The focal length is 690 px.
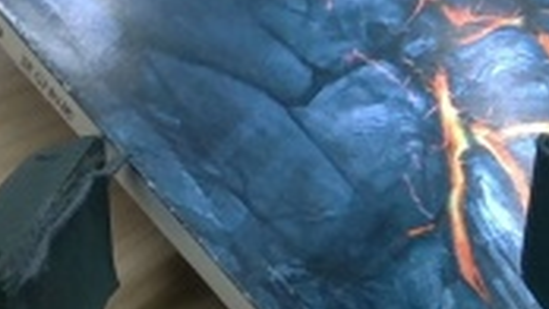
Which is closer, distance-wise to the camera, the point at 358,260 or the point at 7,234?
the point at 7,234

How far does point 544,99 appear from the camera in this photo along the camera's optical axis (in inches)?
4.61

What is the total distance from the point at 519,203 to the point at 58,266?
7.1 centimetres

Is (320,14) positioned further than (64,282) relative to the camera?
Yes

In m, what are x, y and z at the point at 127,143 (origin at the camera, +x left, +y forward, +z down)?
(0.020, 0.092, -0.001)

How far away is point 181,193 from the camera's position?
92mm

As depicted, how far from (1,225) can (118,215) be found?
62mm

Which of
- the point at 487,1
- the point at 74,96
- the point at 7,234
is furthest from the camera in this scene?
the point at 487,1

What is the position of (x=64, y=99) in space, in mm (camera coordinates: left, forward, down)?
(29, 93, -8)

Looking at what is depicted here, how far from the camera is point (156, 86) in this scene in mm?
96

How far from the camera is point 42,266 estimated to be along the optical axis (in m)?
0.07

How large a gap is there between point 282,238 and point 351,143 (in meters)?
0.02

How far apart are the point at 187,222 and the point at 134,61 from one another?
24mm

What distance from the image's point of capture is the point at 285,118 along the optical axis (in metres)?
0.10

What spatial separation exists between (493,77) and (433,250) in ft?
0.10

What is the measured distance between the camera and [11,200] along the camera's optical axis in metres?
0.07

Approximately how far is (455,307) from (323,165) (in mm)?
28

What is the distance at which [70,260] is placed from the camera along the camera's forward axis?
0.252 feet

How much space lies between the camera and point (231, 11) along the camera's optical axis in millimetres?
103

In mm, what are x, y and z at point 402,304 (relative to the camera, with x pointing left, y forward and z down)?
(-18, 99, 21)

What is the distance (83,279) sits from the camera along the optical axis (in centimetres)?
8.0

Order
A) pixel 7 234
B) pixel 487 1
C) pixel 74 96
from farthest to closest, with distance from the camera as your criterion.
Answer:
pixel 487 1, pixel 74 96, pixel 7 234

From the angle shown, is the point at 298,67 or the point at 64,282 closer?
the point at 64,282
